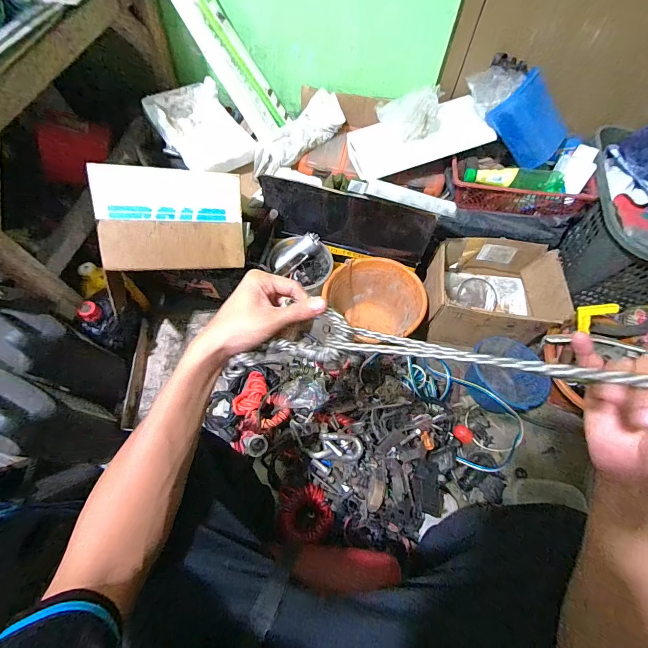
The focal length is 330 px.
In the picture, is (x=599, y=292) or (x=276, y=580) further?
(x=599, y=292)

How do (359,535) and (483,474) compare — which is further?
(483,474)

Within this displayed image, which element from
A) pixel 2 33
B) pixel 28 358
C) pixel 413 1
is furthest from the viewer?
pixel 413 1

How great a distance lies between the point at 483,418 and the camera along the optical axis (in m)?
0.85

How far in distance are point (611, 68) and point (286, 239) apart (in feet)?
2.83

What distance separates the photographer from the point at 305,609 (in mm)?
369

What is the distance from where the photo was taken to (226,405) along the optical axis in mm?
868

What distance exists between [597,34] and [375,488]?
3.551 ft

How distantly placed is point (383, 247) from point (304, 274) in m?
0.22

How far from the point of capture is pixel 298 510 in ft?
2.14

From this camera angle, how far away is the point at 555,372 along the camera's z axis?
231mm

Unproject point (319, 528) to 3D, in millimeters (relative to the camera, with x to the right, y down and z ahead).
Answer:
(-9, 407, 658)

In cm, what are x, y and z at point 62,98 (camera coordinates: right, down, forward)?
(-66.5, -57.3, 84.0)

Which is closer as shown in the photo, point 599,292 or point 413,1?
point 413,1

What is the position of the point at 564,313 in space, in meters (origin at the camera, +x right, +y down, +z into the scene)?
(0.572, -0.024, 0.784)

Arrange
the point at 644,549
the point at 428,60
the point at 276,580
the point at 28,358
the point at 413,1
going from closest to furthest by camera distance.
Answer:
1. the point at 644,549
2. the point at 276,580
3. the point at 28,358
4. the point at 413,1
5. the point at 428,60

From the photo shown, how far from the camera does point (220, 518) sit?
15.46 inches

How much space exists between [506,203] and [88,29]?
38.56 inches

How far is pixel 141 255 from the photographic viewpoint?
647 millimetres

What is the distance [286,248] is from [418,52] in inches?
22.13

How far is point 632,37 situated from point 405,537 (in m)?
1.19

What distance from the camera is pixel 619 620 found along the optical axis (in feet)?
0.86

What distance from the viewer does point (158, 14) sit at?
80.0cm
